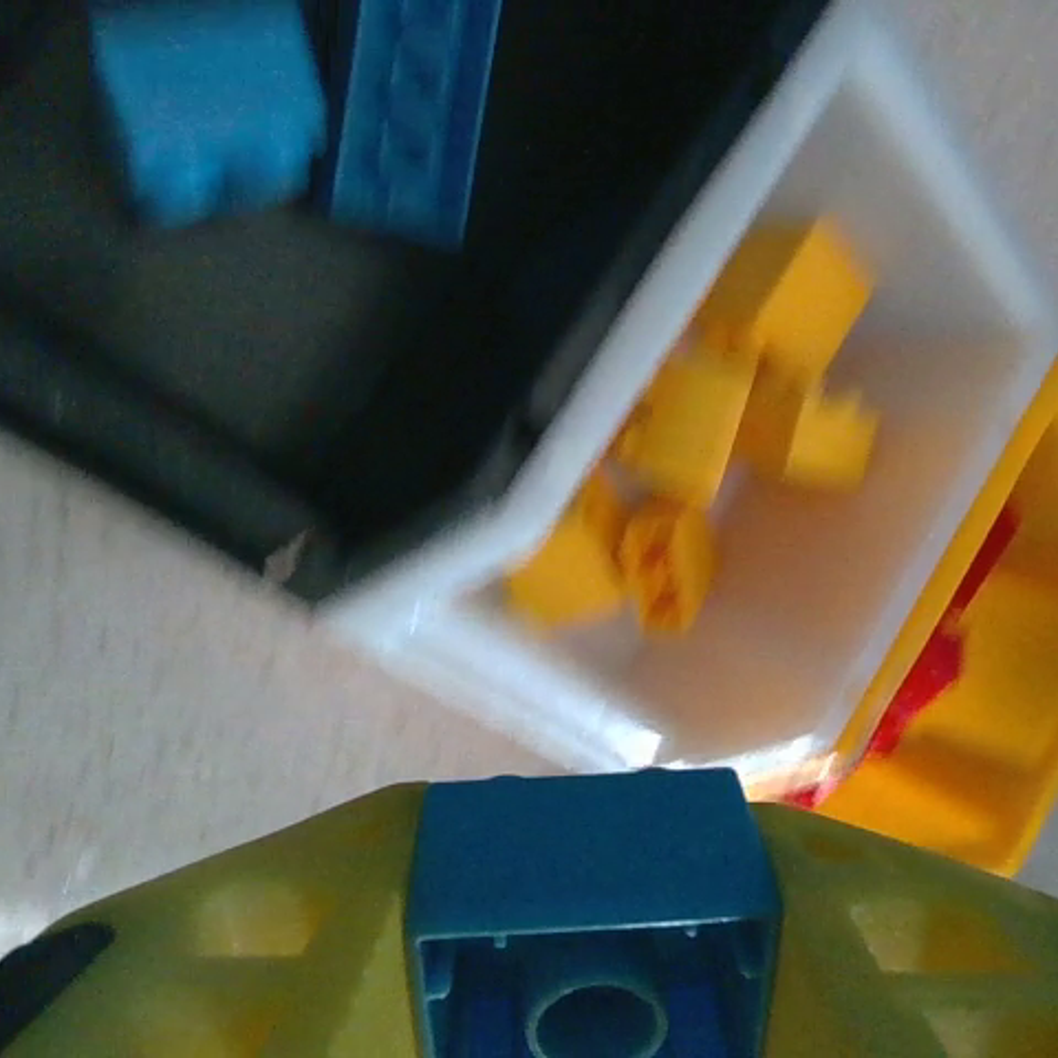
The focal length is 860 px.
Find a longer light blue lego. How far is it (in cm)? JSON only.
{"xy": [413, 93], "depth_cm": 19.1}
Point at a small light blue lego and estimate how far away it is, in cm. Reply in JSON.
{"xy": [212, 89], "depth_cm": 13.5}
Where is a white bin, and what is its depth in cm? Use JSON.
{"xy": [957, 340], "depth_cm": 25.4}
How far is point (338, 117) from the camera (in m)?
0.188
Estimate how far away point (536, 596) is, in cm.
23.7
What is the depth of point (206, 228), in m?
0.196
